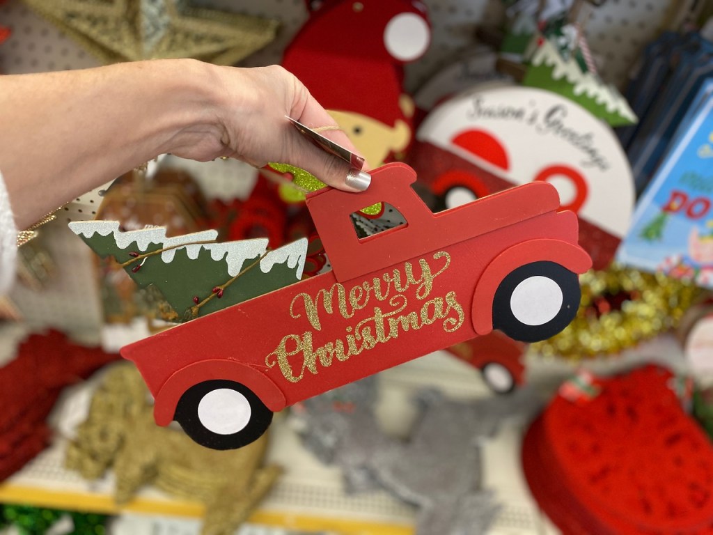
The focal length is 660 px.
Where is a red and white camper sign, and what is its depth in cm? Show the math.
Pixel: (530, 153)
Opposite edges: (425, 119), (633, 196)
Size in the image = sqrt((633 - 425)**2 + (196 - 119)**2) = 222 px
True size ~ 20.4 cm
Distance = focal length * true size / size in the image = 660 * 20.4 / 222 = 60.6 cm
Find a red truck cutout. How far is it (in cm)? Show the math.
Pixel: (370, 306)
Opposite edges: (153, 391), (574, 220)
Size in the image = sqrt((574 - 153)**2 + (391 - 220)**2) = 454 px
True size ~ 30.2 cm
Distance = focal length * true size / size in the image = 660 * 30.2 / 454 = 43.9 cm
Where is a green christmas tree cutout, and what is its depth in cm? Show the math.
Pixel: (196, 264)
Opposite edges: (71, 230), (298, 278)
Size in the image = sqrt((298 - 71)**2 + (278 - 230)**2) = 232 px
True size ~ 14.9 cm
Distance = focal length * true size / size in the image = 660 * 14.9 / 232 = 42.4 cm
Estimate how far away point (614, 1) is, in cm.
66.9
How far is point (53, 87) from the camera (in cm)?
35.6
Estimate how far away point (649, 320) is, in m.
0.85
